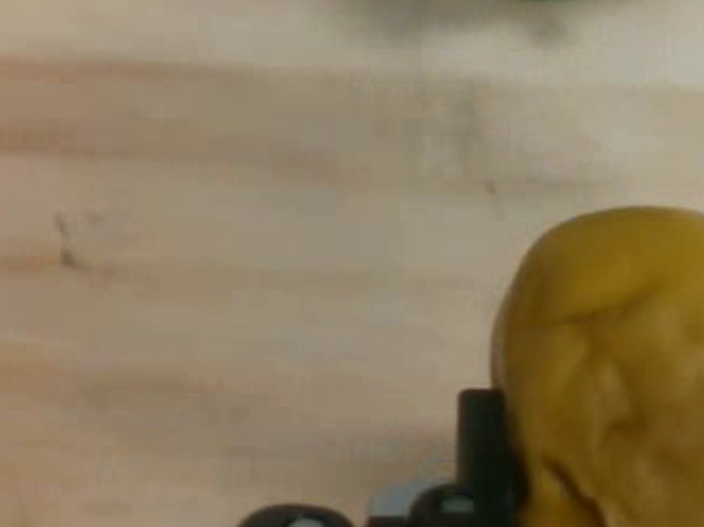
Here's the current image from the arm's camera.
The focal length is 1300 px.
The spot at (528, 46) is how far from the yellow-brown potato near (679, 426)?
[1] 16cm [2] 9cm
[1] 16cm
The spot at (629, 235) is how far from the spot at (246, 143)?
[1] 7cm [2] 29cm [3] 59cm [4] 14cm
[4] 14cm
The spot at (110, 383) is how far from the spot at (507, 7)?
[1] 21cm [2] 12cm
[2] 12cm
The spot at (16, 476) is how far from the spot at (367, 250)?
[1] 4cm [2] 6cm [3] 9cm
[3] 9cm
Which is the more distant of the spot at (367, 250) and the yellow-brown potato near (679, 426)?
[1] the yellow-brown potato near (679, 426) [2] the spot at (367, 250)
[2] the spot at (367, 250)
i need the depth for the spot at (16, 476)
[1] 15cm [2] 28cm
[2] 28cm
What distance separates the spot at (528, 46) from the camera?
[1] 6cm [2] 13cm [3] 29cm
[3] 29cm
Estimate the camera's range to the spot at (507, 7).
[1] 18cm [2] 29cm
[2] 29cm
